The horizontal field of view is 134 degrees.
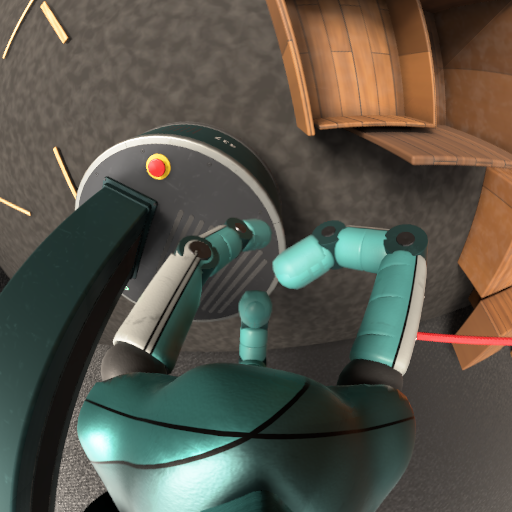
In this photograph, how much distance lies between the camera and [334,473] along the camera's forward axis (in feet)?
0.06

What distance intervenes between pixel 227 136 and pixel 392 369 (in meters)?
0.49

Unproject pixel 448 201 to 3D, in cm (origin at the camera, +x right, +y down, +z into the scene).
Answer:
(71.4, -20.2, 57.3)

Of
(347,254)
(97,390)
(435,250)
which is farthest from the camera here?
(435,250)

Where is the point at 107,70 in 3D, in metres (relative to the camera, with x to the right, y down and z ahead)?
(-0.421, -0.525, 0.355)

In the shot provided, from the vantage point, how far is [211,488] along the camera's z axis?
1.5 cm

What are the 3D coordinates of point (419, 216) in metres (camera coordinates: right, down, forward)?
(0.590, -0.143, 0.629)

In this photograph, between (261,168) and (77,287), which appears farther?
(261,168)

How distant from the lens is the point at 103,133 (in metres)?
0.48

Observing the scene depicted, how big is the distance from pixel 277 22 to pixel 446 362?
160.7cm

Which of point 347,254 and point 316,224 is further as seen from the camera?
point 316,224

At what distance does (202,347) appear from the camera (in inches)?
50.72

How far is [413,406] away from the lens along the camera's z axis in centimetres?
73.4

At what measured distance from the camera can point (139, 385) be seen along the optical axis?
0.04 m

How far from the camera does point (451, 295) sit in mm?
919

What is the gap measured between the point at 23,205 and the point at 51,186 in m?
0.33

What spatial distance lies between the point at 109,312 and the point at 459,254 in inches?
52.30

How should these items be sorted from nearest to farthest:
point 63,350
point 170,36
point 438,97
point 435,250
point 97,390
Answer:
point 97,390, point 63,350, point 170,36, point 438,97, point 435,250

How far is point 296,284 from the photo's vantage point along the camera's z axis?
95 mm

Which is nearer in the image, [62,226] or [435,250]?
[62,226]

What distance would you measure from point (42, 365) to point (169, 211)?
0.33 meters

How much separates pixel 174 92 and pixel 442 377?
1.71 meters

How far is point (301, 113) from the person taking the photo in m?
0.33
